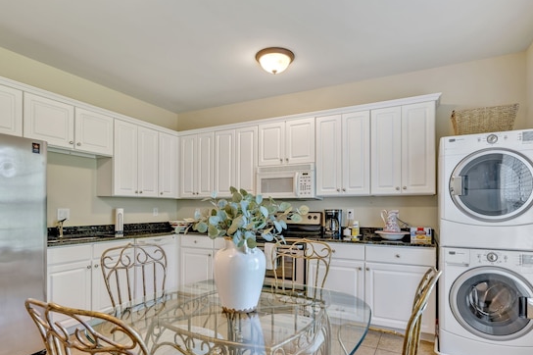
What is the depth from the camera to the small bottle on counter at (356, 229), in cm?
337.5
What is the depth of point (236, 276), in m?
1.496
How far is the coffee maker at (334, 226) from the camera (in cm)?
350.4
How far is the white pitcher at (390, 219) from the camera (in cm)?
321.1
